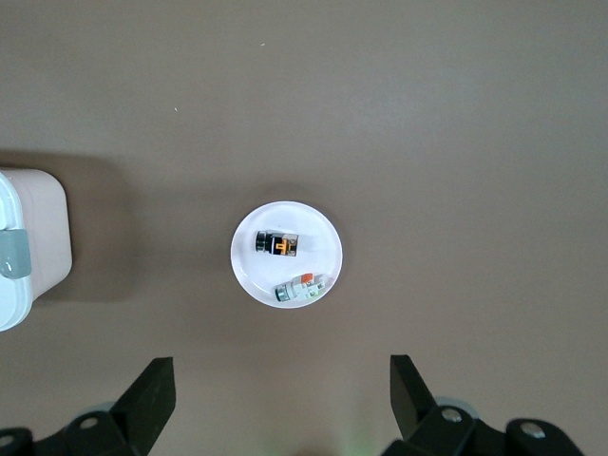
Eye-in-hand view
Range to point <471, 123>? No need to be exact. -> Around 56 centimetres.
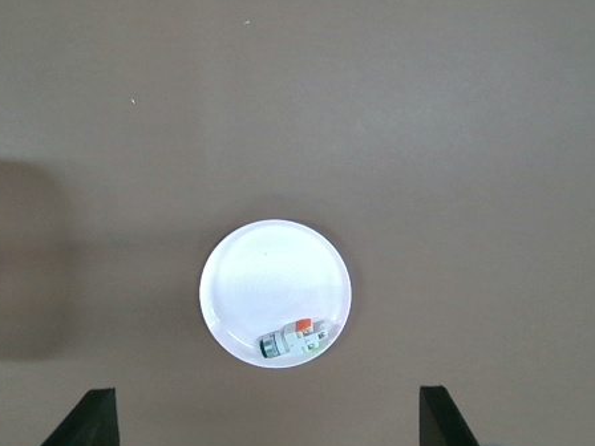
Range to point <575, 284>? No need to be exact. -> Around 63 centimetres.
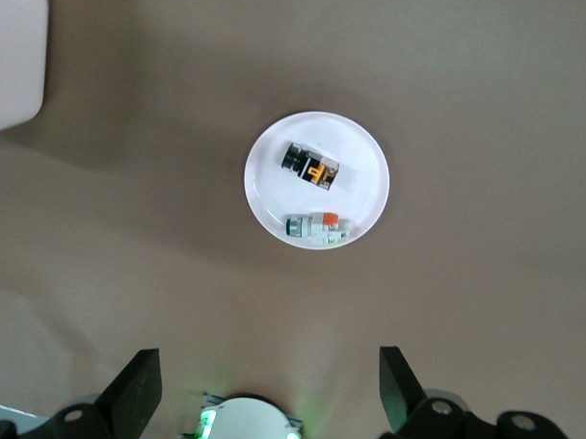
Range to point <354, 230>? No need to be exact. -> Around 49 centimetres.
